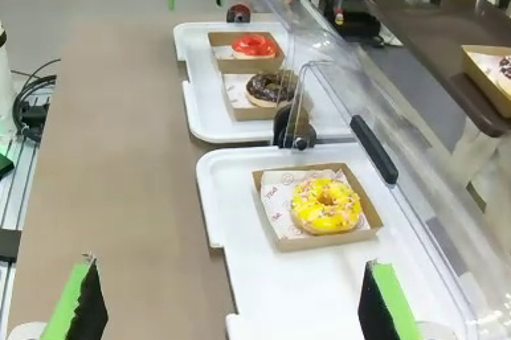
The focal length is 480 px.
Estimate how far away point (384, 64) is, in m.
3.006
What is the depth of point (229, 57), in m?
0.957
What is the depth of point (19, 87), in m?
1.133
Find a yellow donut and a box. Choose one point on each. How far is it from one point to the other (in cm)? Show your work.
Yellow donut: pixel (325, 203), depth: about 61.5 cm
Box: pixel (286, 245), depth: about 57.6 cm
Offset across the image: about 7.4 cm
Depth offset = 61.5 - 57.6 = 3.9 cm
Straight-line distance = sqrt(offset across the image^2 + depth offset^2) = sqrt(7.4^2 + 3.9^2) = 8.4 cm
